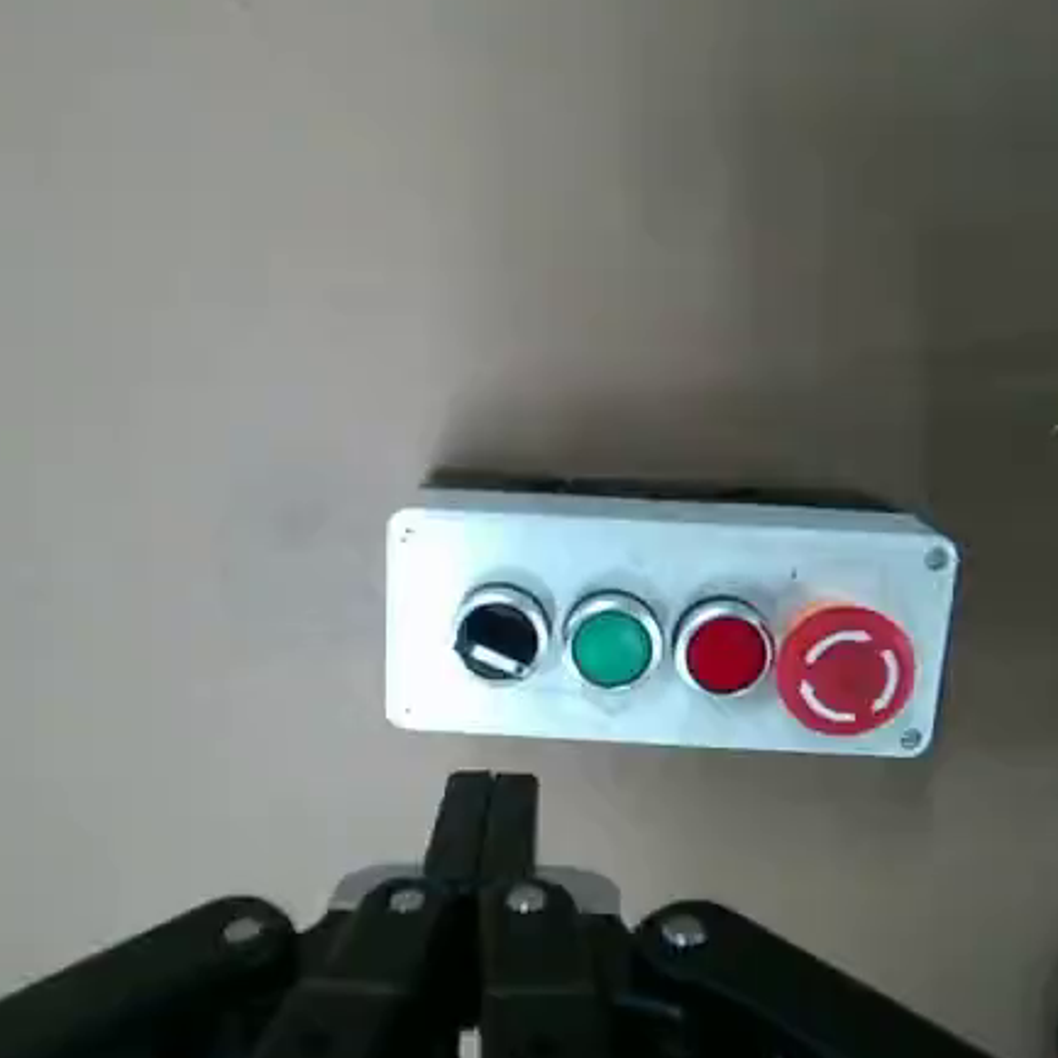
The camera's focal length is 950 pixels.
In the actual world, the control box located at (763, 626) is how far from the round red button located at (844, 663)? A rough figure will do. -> Roughly 24 mm.
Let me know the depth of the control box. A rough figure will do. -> Roughly 275 mm.
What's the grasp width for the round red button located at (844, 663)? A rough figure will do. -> Roughly 38 mm.
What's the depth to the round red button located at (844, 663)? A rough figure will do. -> Roughly 265 mm.
